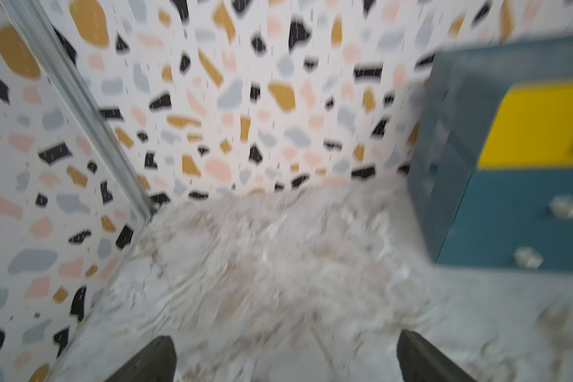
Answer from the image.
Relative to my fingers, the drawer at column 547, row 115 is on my right.
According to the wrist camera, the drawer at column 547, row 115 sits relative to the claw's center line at 67 mm up.
